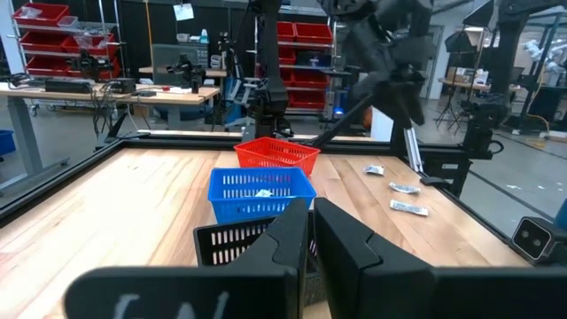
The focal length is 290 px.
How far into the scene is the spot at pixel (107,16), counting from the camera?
The depth is 4.53 metres.
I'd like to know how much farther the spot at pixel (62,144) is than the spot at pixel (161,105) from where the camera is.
1.16 metres, approximately.
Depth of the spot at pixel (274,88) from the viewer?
0.70 metres from the camera.
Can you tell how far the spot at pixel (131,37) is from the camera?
4.61 metres.
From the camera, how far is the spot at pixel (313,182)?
0.60 metres.
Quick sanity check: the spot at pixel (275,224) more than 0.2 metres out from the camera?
no
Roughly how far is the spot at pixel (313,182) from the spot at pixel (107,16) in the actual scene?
I'd say 5.43 metres.
